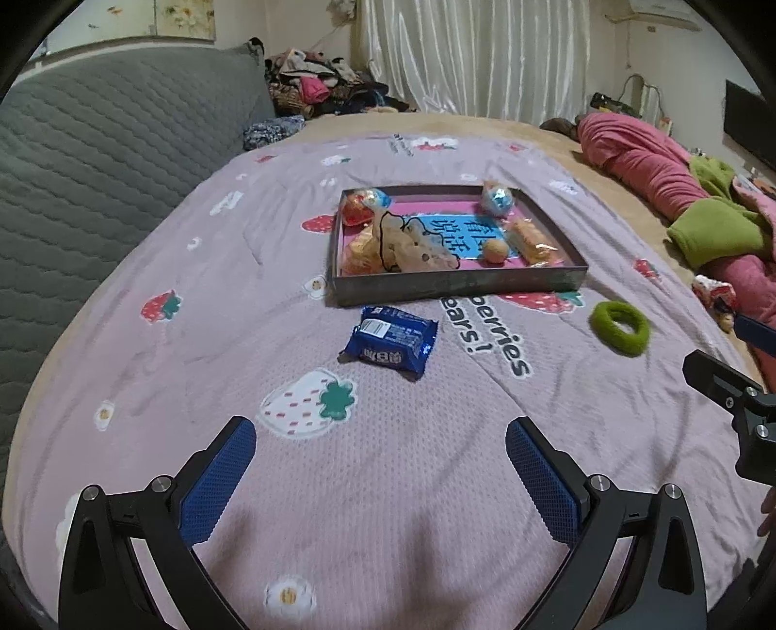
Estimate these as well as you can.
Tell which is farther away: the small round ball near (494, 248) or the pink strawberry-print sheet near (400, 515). Farther: the small round ball
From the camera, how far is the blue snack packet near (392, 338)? It's 24.2cm away.
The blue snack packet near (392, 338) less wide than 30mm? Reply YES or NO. NO
